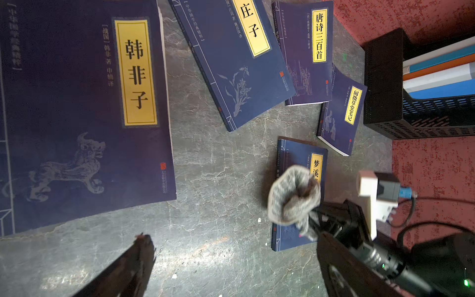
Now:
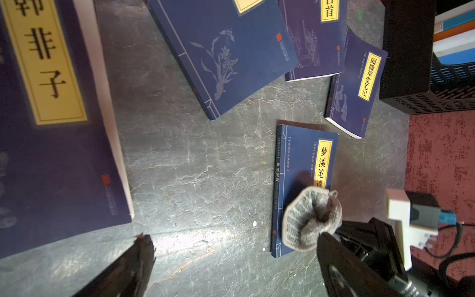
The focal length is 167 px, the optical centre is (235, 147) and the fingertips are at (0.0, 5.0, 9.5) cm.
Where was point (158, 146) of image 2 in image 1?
[191, 148]
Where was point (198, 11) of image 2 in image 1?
[225, 54]
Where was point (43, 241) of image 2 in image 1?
[117, 206]
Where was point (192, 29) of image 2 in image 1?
[221, 66]
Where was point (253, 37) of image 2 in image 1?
[263, 73]
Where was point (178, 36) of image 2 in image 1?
[211, 70]
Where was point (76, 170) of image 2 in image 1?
[145, 158]
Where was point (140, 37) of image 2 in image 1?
[185, 70]
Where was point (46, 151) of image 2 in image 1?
[128, 143]
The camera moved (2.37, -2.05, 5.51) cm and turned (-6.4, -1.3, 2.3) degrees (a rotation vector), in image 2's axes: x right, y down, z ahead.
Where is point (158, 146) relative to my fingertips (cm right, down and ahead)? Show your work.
Match in image 1: (191, 148)
Lens distortion: small
Corrected for the turn = (191, 148) rotated by (6.4, 1.3, -2.3) degrees = (195, 131)
Shift in x = 195 - 158 = 37 px
Pixels from centre = 195 - 235 = -40 px
Depth = (focal length * move right - pixels from centre * move ahead) / shift = (167 * 2.37 - (-40) * 5.51) / 37 = (395.79 - (-220.4)) / 37 = 616.19 / 37 = 16.7 cm
Right of the camera = (x - centre x) * depth / focal length = (158 - 235) * 16.7 / 167 = -7.7 cm
Down from the camera = (y - centre y) * depth / focal length = (146 - 147) * 16.7 / 167 = -0.1 cm
From the fingertips = (right, down, depth) - fingertips = (-7.7, -0.1, 16.7) - (0.0, 5.0, 9.5) = (-7.7, -5.1, 7.2) cm
Between the fingers? no
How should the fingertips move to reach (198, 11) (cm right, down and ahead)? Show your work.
Match in image 1: (225, 54)
Lens distortion: small
Corrected for the turn = (225, 54) rotated by (6.4, 1.3, -2.3) degrees = (224, 28)
Shift in x = 224 - 198 = 26 px
Pixels from centre = 224 - 235 = -11 px
Depth = (focal length * move right - pixels from centre * move ahead) / shift = (167 * 2.37 - (-11) * 5.51) / 26 = (395.79 - (-60.61)) / 26 = 456.4 / 26 = 17.6 cm
Right of the camera ≈ -3.9 cm
Down from the camera ≈ -13.4 cm
From the fingertips = (right, down, depth) - fingertips = (-3.9, -13.4, 17.6) - (0.0, 5.0, 9.5) = (-3.9, -18.4, 8.1) cm
Between the fingers? no
